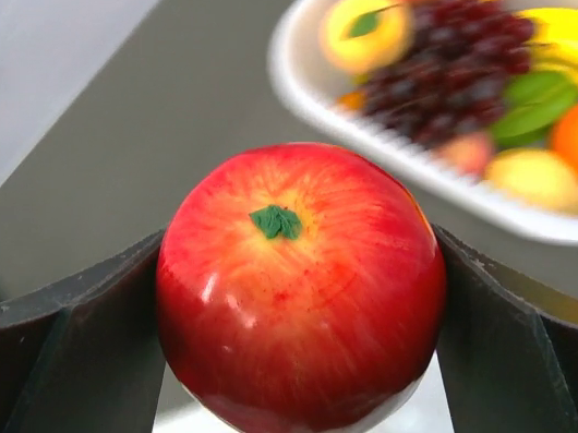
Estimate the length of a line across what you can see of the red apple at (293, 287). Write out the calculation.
Physical size ≈ 7.3 cm
Endpoints: (157, 287), (445, 287)
Size in pixels = 445 - 157 = 288 px
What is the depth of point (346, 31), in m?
0.371
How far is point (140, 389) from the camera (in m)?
0.105
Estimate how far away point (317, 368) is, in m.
0.088
